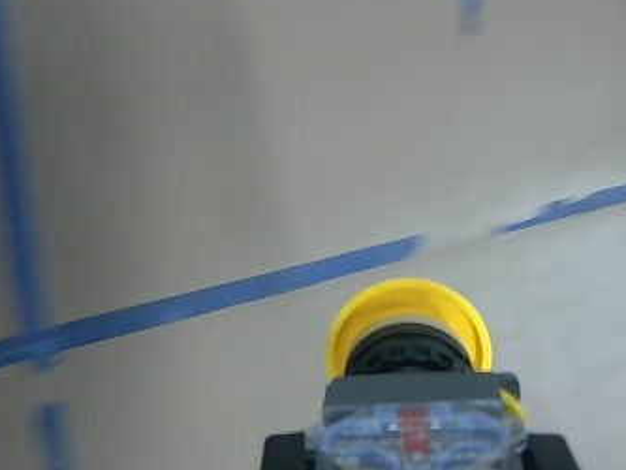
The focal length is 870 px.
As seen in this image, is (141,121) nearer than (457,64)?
Yes

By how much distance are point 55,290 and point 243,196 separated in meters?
0.088

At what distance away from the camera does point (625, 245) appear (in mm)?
517

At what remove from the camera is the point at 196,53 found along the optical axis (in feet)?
1.210

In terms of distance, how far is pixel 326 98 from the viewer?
40.4 cm

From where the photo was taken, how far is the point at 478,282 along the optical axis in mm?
452

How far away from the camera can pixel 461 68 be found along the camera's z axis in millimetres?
452

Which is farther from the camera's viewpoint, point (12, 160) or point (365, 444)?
point (12, 160)

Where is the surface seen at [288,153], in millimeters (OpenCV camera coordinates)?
(-11, -37, 392)

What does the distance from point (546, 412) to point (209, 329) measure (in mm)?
208

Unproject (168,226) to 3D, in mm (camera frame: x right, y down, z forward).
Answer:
(-59, -4, 359)

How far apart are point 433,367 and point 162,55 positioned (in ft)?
0.748

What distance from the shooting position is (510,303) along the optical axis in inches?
18.23

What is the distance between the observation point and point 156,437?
35.3 centimetres

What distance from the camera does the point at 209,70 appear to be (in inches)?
14.64

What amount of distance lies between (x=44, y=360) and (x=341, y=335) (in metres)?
0.173

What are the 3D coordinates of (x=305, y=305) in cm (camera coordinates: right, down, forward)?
(-0.3, 3.1, 39.3)

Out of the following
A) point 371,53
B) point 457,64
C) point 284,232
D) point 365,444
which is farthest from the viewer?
point 457,64

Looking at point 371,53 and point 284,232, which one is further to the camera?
point 371,53

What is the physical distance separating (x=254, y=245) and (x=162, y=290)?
46mm

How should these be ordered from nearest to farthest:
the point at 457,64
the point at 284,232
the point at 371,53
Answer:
1. the point at 284,232
2. the point at 371,53
3. the point at 457,64

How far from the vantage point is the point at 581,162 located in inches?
19.68

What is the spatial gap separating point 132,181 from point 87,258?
35mm
